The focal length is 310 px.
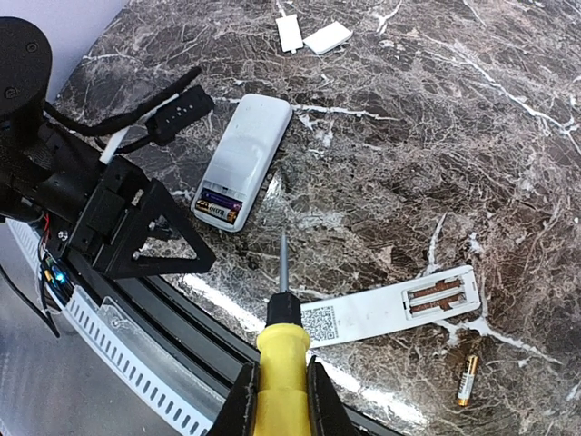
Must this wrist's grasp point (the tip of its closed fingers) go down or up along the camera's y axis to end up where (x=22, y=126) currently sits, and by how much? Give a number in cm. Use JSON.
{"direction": "up", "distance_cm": 9.9}

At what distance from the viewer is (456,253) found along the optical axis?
22.9cm

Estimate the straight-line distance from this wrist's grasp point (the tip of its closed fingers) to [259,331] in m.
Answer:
0.170

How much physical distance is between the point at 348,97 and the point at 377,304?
19.3cm

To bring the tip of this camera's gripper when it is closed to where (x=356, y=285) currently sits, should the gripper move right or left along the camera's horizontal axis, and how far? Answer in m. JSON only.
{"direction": "right", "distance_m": 0.060}

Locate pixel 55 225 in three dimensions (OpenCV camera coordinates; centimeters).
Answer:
(-30.1, 0.9, 33.9)

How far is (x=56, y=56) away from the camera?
0.408 metres

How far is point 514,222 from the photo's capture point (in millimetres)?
219

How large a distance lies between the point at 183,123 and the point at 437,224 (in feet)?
0.709

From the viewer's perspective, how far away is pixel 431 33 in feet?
0.905

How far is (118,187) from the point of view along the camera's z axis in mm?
171

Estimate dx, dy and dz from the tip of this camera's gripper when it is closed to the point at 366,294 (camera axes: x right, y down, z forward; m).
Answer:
(0.062, 0.005, 0.128)

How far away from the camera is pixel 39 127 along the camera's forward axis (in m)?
0.142

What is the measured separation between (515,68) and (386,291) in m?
0.279

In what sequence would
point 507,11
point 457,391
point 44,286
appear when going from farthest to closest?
point 44,286
point 507,11
point 457,391

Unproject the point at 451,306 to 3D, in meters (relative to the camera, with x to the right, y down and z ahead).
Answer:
(0.129, 0.067, 0.206)

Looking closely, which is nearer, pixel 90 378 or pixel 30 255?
pixel 90 378

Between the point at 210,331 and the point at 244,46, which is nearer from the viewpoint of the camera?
the point at 210,331

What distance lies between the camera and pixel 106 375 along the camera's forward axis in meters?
0.280

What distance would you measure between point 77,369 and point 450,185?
451mm

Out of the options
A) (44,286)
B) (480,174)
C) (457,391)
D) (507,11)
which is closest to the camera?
(457,391)

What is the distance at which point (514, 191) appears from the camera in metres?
0.224

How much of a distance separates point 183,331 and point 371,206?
0.206 metres

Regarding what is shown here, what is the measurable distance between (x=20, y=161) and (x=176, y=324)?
0.200m

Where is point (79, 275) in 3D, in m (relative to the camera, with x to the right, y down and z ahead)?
(-0.253, 0.071, 0.327)

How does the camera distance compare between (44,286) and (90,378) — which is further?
(44,286)

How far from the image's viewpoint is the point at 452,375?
207 mm
